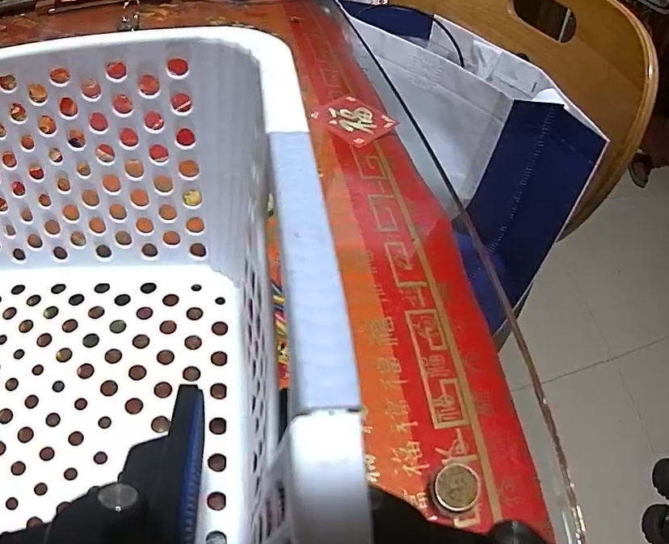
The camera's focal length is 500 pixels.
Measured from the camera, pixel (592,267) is 56.8 inches away.
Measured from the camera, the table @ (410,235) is 11.5 inches away.
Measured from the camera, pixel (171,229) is 8.4 inches away.
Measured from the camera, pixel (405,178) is 12.9 inches away.
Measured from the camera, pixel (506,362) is 9.7 inches away.
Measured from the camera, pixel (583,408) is 44.5 inches away.
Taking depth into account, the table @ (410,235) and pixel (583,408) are 43.3 inches apart.
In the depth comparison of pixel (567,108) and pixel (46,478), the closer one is pixel (46,478).
